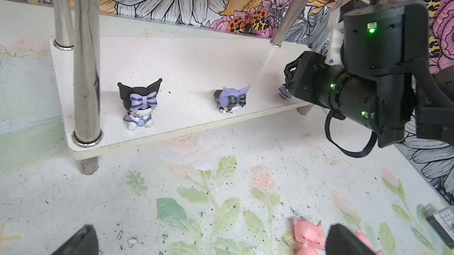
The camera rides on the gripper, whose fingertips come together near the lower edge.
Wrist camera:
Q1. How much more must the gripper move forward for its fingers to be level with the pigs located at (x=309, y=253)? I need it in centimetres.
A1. 13.5

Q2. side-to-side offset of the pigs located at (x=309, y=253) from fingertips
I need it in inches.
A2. right by 5.0

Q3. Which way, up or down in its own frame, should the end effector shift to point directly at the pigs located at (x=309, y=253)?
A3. down

